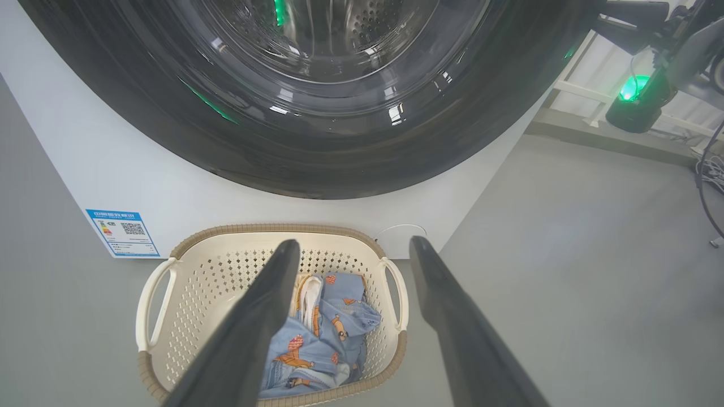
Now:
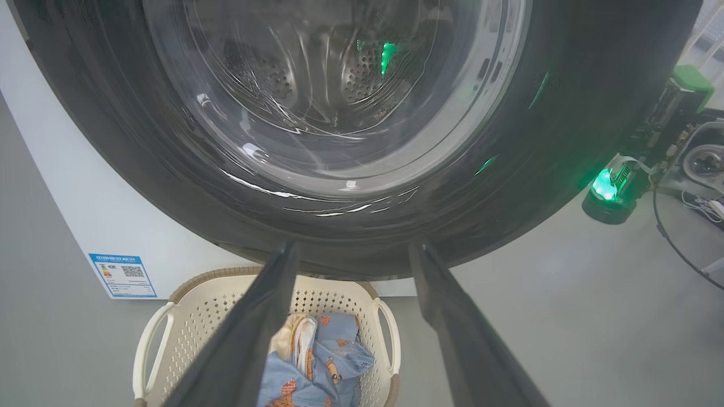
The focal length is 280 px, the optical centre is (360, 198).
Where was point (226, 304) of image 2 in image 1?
[230, 262]
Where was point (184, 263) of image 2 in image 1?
[185, 221]
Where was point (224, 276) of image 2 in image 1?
[227, 233]
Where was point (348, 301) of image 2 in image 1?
[354, 261]
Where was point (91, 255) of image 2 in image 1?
[89, 211]
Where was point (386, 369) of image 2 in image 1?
[393, 326]
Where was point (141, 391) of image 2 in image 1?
[144, 344]
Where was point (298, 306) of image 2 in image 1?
[304, 266]
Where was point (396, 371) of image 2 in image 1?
[403, 327]
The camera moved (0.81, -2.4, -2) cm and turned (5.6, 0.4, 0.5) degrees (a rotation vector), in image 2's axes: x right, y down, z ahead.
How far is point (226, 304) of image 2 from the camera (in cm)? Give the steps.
Same point in image 1: (230, 262)
Lens distortion: small
Without the rotation = (230, 262) rotated by (-5.6, -0.4, -0.5) degrees = (225, 293)
Parallax in y = 293 - 304 = -11 px
Pixels from centre = 293 - 198 = 95 px
Depth = (focal length * move down - pixels from centre * move ahead) / parallax = (280 * (-2.4) - 95 * (-2)) / (-11) = (-672 - (-190)) / (-11) = -482 / (-11) = 43.8 cm
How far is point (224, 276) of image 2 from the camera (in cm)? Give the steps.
Same point in image 1: (227, 233)
Lens distortion: small
Without the rotation = (227, 233) rotated by (-5.6, -0.4, -0.5) degrees = (223, 263)
Parallax in y = 263 - 276 = -13 px
Pixels from centre = 263 - 198 = 65 px
Depth = (focal length * move down - pixels from centre * move ahead) / parallax = (280 * (-2.4) - 65 * (-2)) / (-13) = (-672 - (-130)) / (-13) = -542 / (-13) = 41.7 cm
